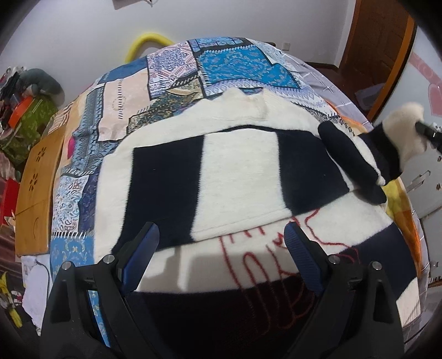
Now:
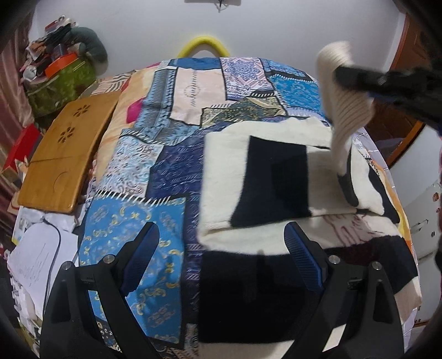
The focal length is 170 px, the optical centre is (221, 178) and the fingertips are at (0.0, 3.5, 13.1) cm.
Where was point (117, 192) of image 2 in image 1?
[60, 231]
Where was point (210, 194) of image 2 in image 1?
[97, 228]
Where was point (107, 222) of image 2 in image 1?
[61, 258]
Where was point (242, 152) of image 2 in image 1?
[127, 171]
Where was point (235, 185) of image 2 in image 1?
[117, 214]
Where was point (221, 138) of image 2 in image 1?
[109, 161]
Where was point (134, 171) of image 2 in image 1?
[68, 209]
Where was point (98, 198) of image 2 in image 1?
[52, 239]
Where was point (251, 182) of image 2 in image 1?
[131, 207]
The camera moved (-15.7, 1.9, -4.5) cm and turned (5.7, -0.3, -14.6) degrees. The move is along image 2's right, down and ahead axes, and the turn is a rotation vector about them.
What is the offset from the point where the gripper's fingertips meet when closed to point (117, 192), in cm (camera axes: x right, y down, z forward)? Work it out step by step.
Same point in image 1: (60, 231)
Lens distortion: too large to triangulate
Estimated depth ≈ 24.3 cm
Right of the camera ≈ -17.1 cm
Down from the camera ≈ 2.2 cm
From the fingertips = (right, down, depth) - fingertips = (-17.1, 2.2, 24.3) - (0.0, 3.5, 13.1) = (-17.1, -1.3, 11.2) cm
Between the fingers? no
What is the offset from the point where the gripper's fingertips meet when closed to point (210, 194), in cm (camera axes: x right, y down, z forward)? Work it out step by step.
Same point in image 1: (97, 228)
Lens distortion: too large to triangulate
Estimated depth ≈ 21.4 cm
Right of the camera = (x - centre x) · depth / focal length = (210 - 221) · 21.4 / 170 = -1.4 cm
Down from the camera = (y - centre y) · depth / focal length = (194 - 178) · 21.4 / 170 = 2.0 cm
From the fingertips = (right, down, depth) - fingertips = (-1.4, 2.0, 21.4) - (0.0, 3.5, 13.1) = (-1.4, -1.5, 8.3) cm
Between the fingers? no
